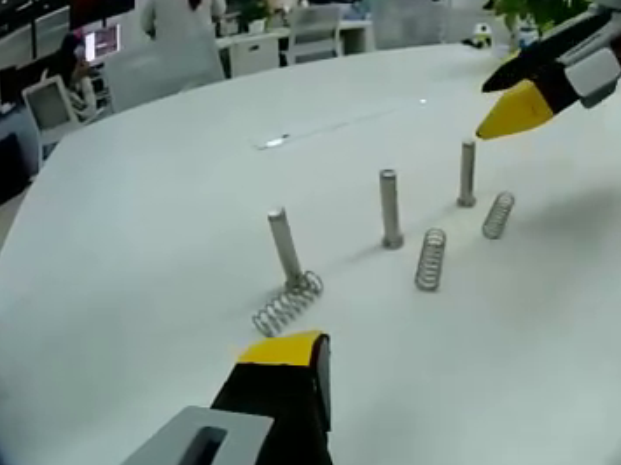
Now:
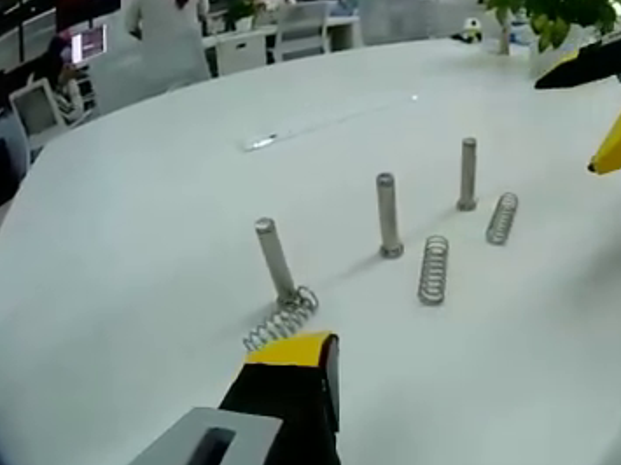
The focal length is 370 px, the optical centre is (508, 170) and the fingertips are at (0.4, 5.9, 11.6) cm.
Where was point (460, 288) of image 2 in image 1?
[457, 279]
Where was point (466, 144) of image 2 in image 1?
[465, 145]
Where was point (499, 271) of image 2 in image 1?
[495, 265]
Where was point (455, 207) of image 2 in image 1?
[455, 203]
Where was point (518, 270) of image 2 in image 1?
[514, 264]
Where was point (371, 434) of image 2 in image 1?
[371, 423]
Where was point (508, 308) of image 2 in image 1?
[499, 296]
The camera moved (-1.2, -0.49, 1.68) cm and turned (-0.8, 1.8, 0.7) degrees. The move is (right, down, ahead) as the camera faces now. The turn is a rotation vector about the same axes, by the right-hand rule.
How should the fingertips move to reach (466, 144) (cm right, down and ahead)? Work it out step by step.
In image 1: (465, 145)
Lens distortion: small
Without the rotation = (465, 145) rotated by (0.8, -1.8, -0.7) degrees = (453, 140)
Parallax in x = 453 - 466 = -13 px
Pixels from centre = 453 - 508 = -55 px
Depth = (focal length * move right - pixels from centre * move ahead) / parallax = (370 * (-1.2) - (-55) * 1.68) / (-13) = (-444 - (-92.4)) / (-13) = -351.6 / (-13) = 27.0 cm
Right of the camera = (x - centre x) * depth / focal length = (466 - 508) * 27.0 / 370 = -3.1 cm
Down from the camera = (y - centre y) * depth / focal length = (144 - 170) * 27.0 / 370 = -1.9 cm
Offset = (right, down, depth) - fingertips = (-3.1, -1.9, 27.0) - (0.4, 5.9, 11.6) = (-3.5, -7.8, 15.4) cm
Is that point where the fingertips would close? no
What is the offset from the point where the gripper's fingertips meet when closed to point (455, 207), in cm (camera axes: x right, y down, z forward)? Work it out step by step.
In image 1: (455, 203)
Lens distortion: small
Without the rotation = (455, 203) rotated by (0.8, -1.8, -0.7) degrees = (444, 199)
Parallax in x = 444 - 455 = -11 px
Pixels from centre = 444 - 508 = -64 px
Depth = (focal length * move right - pixels from centre * move ahead) / parallax = (370 * (-1.2) - (-64) * 1.68) / (-11) = (-444 - (-107.52)) / (-11) = -336.48 / (-11) = 30.6 cm
Right of the camera = (x - centre x) * depth / focal length = (455 - 508) * 30.6 / 370 = -4.4 cm
Down from the camera = (y - centre y) * depth / focal length = (207 - 170) * 30.6 / 370 = 3.1 cm
Offset = (right, down, depth) - fingertips = (-4.4, 3.1, 30.6) - (0.4, 5.9, 11.6) = (-4.8, -2.8, 19.0) cm
Is that point where the fingertips would close? no
